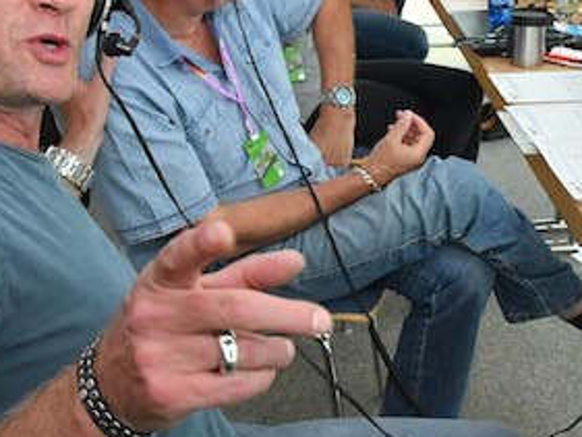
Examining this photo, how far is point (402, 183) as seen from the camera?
74.2 inches

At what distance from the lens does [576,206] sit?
1.50m

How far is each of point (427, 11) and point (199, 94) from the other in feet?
12.0

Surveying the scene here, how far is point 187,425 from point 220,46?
1001 millimetres

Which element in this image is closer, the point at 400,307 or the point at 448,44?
the point at 400,307

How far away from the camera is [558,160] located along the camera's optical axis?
1.65 m

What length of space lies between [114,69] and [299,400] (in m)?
1.00

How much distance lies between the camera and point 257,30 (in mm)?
2026

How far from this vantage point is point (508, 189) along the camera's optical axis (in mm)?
3371

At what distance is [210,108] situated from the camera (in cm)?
182

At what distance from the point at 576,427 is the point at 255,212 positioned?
92cm

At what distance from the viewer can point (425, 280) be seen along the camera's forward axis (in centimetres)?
187

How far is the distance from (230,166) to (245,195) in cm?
6

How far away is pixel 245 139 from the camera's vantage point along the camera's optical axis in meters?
1.87

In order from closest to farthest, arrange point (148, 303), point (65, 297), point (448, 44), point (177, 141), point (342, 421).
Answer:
point (148, 303), point (65, 297), point (342, 421), point (177, 141), point (448, 44)

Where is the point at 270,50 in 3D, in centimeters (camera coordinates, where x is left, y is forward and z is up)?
(4, 203, 33)

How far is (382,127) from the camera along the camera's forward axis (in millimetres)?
2678

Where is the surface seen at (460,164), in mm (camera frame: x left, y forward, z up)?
(-319, 1917, 101)

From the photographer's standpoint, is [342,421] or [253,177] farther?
[253,177]

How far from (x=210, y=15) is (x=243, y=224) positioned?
0.41 m

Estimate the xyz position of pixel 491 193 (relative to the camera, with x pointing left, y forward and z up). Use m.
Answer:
(-0.37, 1.86, 0.05)

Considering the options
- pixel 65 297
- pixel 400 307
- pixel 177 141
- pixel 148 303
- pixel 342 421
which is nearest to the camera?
pixel 148 303

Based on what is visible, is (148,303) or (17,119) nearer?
(148,303)
